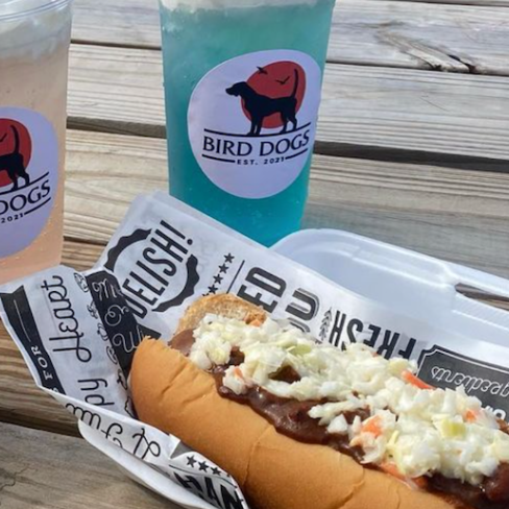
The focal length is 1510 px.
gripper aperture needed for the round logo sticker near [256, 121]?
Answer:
~6.0 cm
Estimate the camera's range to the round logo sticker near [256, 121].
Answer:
~68.8 cm
